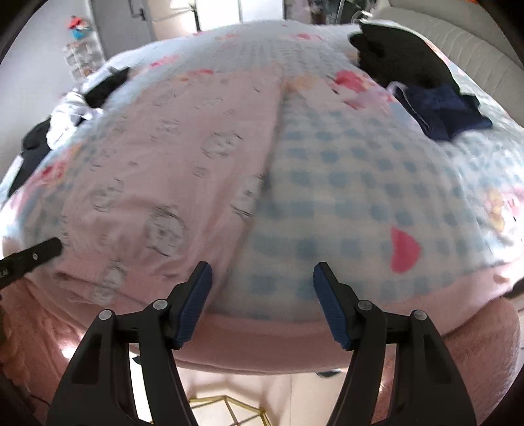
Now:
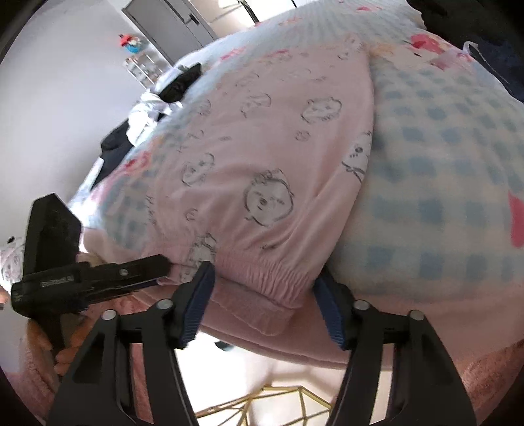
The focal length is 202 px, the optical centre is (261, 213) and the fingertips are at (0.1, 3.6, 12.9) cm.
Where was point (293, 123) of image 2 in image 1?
[195, 156]
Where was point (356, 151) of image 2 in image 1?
[244, 194]
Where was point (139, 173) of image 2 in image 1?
[55, 185]
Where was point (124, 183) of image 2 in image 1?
[41, 194]
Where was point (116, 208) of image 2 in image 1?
[33, 220]
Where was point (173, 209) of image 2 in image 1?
[85, 231]
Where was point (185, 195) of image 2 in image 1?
[96, 220]
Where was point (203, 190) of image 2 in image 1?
[111, 217]
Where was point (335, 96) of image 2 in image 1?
[238, 132]
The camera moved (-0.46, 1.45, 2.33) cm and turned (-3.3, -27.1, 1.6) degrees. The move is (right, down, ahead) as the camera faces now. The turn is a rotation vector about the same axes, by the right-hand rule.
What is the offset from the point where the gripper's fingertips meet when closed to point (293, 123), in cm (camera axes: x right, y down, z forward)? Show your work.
Match in image 1: (195, 156)
Lens distortion: too large to triangulate
Depth by eye ≈ 16.0 cm
Right of the camera ≈ 2.8 cm
Down from the camera ≈ -7.8 cm
Offset = (right, down, depth) - fingertips = (2.8, -7.8, 16.0) - (0.1, 3.6, 12.9) = (2.7, -11.4, 3.1) cm
Would closing now pinch that exact spot? no
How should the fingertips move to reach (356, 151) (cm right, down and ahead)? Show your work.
Match in image 1: (244, 194)
Lens distortion: too large to triangulate
Depth by eye ≈ 11.3 cm
Right of the camera ≈ 6.0 cm
Down from the camera ≈ -3.9 cm
Offset = (right, down, depth) - fingertips = (6.0, -3.9, 11.3) - (0.1, 3.6, 12.9) = (5.9, -7.5, -1.6) cm
Would closing now pinch that exact spot? no
